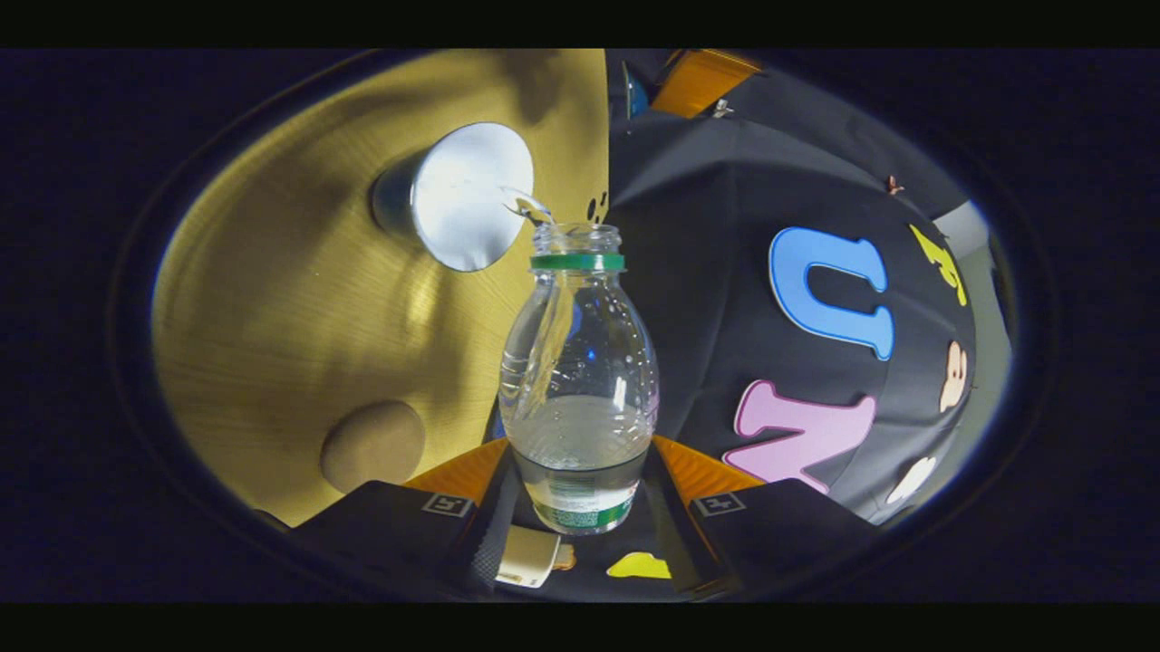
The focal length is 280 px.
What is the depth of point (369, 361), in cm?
11.6
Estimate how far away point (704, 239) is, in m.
0.48
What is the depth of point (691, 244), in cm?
49.1
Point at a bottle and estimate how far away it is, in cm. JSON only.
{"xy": [577, 368], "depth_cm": 9.6}
